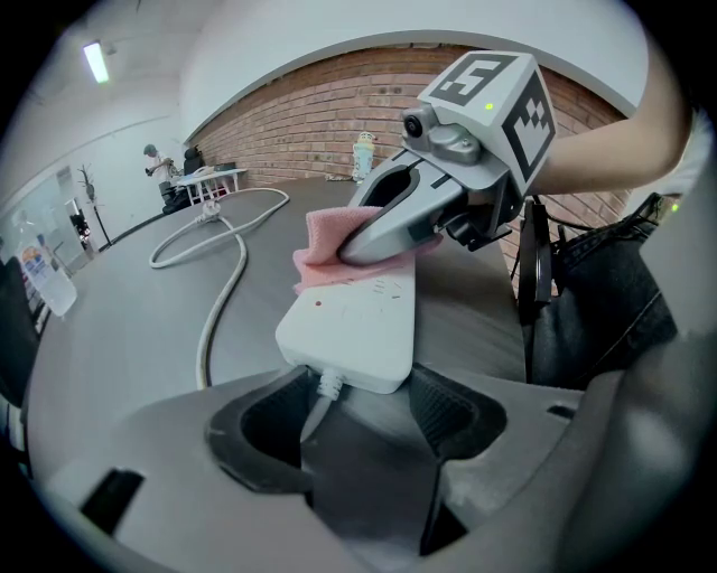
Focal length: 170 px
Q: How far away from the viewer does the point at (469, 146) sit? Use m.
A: 0.076 m
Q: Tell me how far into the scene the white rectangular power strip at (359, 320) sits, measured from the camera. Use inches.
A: 4.2 in
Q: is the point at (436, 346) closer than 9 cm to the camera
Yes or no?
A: No
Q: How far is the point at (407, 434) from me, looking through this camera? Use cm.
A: 8.0 cm
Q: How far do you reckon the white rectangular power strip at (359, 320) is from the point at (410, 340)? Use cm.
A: 3.5 cm
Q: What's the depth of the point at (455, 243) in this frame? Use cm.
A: 29.6 cm
